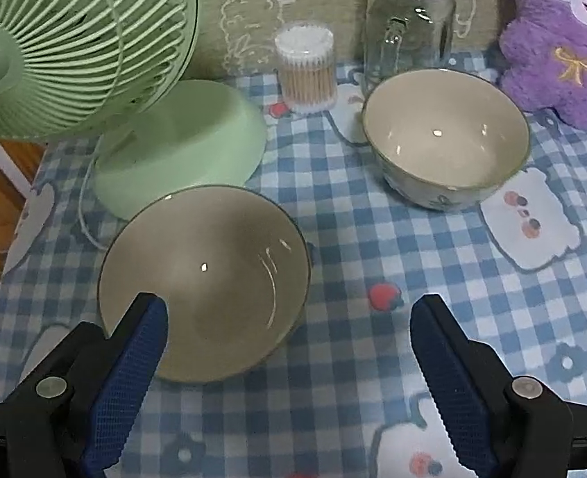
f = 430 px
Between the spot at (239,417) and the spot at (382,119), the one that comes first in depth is the spot at (239,417).
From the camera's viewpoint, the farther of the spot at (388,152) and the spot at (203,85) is the spot at (203,85).
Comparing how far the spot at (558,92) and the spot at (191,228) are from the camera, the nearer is the spot at (191,228).
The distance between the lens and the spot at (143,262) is 265mm.
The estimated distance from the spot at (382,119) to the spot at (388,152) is 25mm.
